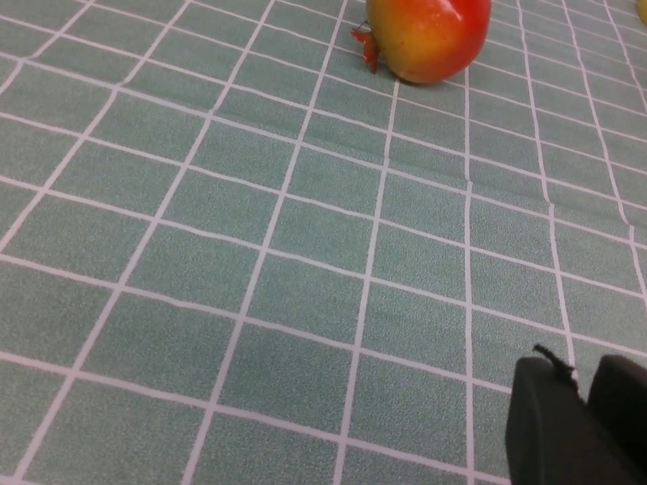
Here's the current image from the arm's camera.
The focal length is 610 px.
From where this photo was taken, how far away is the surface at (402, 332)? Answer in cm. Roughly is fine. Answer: 25
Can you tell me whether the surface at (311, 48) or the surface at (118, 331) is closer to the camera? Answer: surface at (118, 331)
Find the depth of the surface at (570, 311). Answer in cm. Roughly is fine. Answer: 28
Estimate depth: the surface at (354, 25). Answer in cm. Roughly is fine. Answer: 43
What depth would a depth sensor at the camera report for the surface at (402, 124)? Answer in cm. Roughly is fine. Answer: 36
